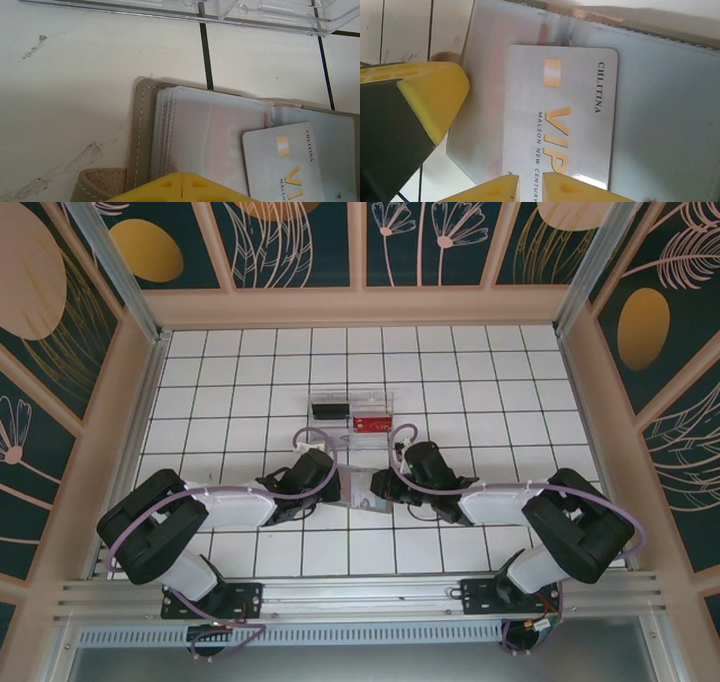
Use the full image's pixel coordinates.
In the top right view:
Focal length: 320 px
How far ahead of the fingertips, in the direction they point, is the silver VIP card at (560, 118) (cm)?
Estimated 3.5 cm.
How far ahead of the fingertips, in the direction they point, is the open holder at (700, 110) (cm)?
Estimated 0.6 cm.
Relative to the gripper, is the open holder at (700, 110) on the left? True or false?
false
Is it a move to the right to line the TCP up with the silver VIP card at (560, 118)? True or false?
true
